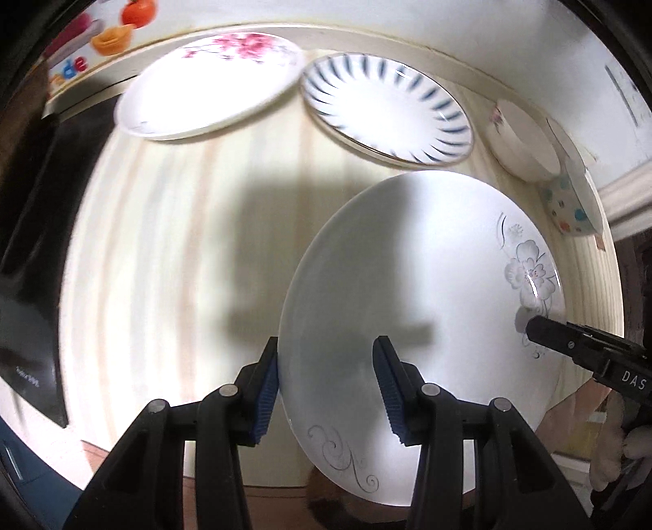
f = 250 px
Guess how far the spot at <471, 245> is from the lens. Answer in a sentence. Along the camera's viewing axis, the spot at <471, 245> is 14.6 centimetres out.
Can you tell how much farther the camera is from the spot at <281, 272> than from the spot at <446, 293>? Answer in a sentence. Depth-wise, the spot at <281, 272> exceeds the spot at <446, 293> by 4.1 centimetres.
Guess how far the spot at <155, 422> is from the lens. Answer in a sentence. The estimated depth of the spot at <155, 422> from the camera is 5.1 centimetres.
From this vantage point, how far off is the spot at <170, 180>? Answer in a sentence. Judging by eye, the spot at <170, 180> is 20.2 centimetres from the camera.
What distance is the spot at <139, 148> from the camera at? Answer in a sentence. Measured from the camera, the spot at <139, 148> is 20.5 centimetres away.
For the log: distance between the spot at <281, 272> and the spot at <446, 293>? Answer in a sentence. The distance from the spot at <281, 272> to the spot at <446, 293> is 12.3 centimetres.
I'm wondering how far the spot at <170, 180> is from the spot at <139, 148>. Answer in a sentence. distance from the spot at <139, 148> to the spot at <170, 180> is roughly 8.9 centimetres
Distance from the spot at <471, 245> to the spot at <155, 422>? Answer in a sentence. The 3D distance between the spot at <155, 422> and the spot at <471, 245> comes to 18.4 centimetres.
